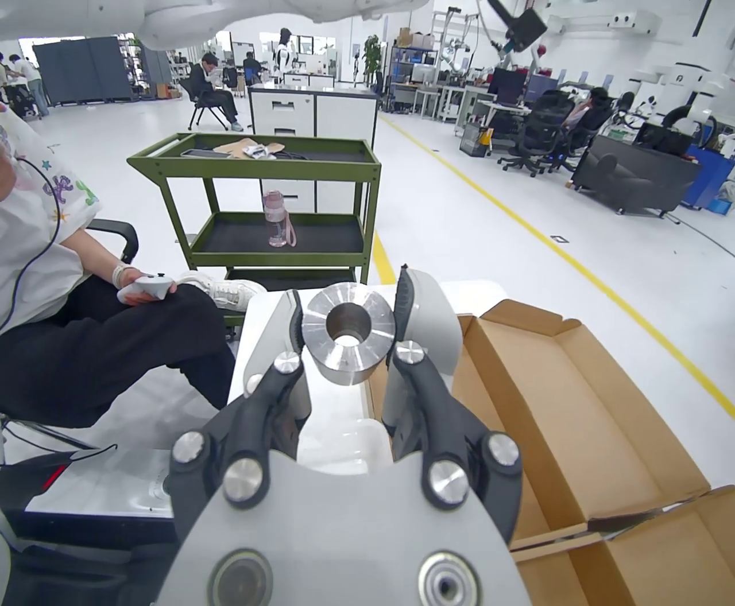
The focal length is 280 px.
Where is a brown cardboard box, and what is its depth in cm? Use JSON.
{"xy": [603, 461], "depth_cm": 32.9}
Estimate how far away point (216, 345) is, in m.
0.57
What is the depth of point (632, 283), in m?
1.65
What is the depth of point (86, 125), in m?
3.64
